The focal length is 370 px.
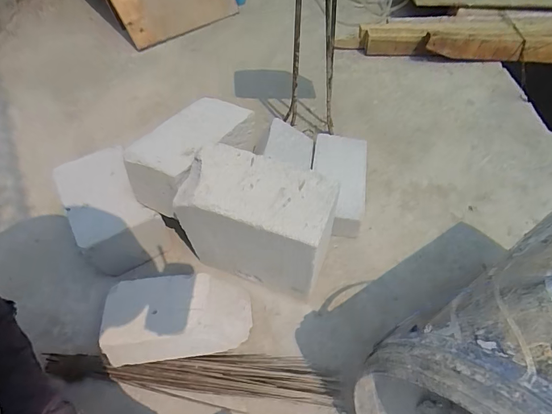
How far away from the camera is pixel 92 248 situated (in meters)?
0.559

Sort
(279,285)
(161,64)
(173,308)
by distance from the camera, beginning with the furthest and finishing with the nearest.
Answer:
(161,64) → (279,285) → (173,308)

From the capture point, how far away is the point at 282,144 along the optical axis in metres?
0.709

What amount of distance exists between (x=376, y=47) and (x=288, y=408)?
910 mm

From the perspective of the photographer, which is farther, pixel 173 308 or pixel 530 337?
pixel 173 308

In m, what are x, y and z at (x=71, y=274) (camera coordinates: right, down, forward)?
(-0.354, 0.118, 0.641)

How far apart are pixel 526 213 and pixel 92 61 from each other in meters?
1.203

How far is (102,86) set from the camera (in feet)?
3.401

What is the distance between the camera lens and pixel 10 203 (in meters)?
0.736

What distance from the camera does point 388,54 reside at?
3.322 ft

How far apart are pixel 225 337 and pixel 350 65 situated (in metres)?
0.814

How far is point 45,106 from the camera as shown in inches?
38.03

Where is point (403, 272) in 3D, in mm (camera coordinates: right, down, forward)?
(215, 110, 616)

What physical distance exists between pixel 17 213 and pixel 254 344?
538mm

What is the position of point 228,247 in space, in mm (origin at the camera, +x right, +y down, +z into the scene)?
(-67, 57, 525)

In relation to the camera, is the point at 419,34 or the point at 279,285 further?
the point at 419,34

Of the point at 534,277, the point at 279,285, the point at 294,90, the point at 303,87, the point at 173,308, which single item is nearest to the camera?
the point at 534,277

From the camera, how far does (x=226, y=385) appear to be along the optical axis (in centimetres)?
50.8

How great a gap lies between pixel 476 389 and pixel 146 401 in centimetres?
42.7

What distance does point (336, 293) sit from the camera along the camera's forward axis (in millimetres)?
599

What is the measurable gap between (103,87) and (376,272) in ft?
2.908

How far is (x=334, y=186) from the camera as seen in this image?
0.436 meters

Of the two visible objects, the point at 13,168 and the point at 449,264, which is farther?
the point at 13,168
